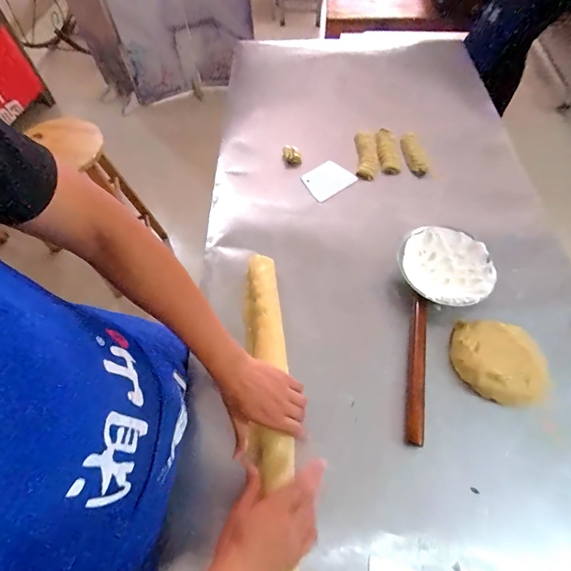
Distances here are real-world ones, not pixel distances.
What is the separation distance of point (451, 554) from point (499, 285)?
0.52m

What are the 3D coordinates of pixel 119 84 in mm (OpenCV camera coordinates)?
(-1149, -1390, 2317)

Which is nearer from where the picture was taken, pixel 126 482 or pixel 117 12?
pixel 126 482

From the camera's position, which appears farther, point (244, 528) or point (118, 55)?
point (118, 55)

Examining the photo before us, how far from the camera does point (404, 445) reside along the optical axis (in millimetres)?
560

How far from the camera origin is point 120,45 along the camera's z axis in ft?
6.67

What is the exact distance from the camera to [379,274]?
73.2 centimetres

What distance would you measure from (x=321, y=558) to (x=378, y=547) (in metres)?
0.08

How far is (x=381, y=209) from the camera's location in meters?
0.80

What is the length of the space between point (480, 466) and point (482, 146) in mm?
972

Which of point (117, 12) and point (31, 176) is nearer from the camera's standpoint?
point (31, 176)

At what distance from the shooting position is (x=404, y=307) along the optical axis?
0.69 meters

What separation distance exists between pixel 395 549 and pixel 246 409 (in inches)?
11.63

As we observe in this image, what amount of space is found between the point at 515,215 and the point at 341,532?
123.1 cm

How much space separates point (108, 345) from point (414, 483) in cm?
50.0

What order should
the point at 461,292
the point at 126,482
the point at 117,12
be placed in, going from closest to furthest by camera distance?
the point at 126,482 < the point at 461,292 < the point at 117,12

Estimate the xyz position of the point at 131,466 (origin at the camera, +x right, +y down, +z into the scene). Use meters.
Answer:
(-0.169, 0.199, 0.367)

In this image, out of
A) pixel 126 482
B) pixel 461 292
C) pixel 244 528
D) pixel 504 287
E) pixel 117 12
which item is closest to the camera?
pixel 126 482

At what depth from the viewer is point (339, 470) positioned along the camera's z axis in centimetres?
54.9

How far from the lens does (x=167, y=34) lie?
1.88 m

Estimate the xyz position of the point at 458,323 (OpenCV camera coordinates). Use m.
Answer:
(0.336, 0.073, 0.649)

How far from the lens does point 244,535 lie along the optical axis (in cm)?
41.1

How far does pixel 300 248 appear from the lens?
0.80 meters
